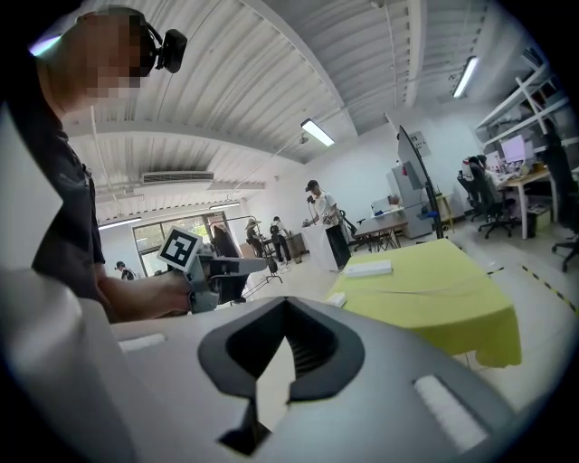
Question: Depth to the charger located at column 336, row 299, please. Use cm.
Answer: 45.0 cm

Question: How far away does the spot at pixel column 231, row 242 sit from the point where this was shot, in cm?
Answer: 197.9 cm

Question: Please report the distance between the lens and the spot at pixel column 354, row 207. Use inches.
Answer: 131.4 in

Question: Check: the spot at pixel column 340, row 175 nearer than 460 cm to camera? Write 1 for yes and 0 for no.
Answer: 1

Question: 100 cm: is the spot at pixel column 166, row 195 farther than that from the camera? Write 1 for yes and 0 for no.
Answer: 1

